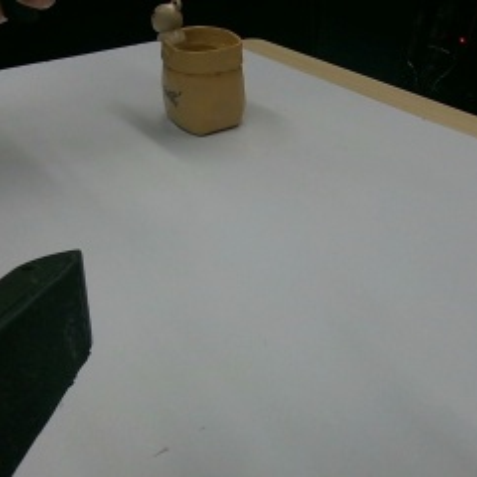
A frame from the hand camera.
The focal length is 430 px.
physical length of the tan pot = 4.0 inches
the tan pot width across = 2.8 inches
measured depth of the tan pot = 14.1 inches
